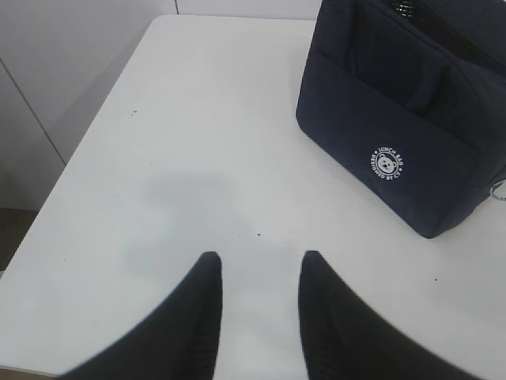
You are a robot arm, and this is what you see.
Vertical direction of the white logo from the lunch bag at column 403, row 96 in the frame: down
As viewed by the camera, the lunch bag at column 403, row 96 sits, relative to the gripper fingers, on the right.
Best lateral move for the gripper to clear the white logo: left.
